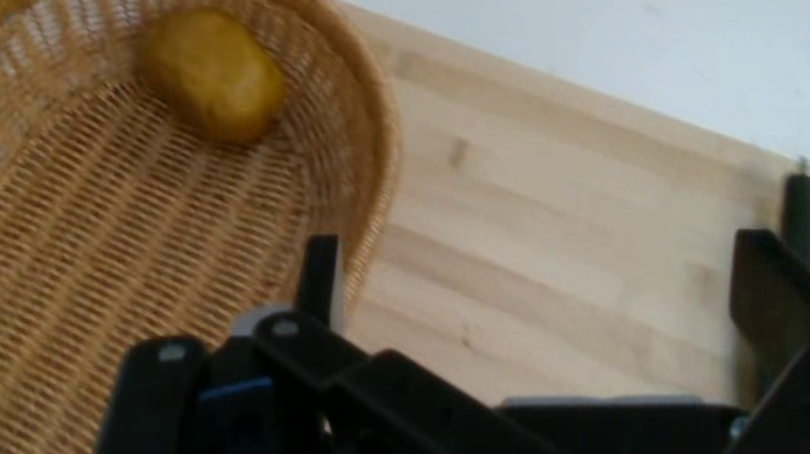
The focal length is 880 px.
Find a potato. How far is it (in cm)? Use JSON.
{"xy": [212, 74], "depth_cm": 48.1}
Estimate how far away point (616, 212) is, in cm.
51.1
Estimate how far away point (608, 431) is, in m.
0.106
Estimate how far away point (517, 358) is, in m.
0.460
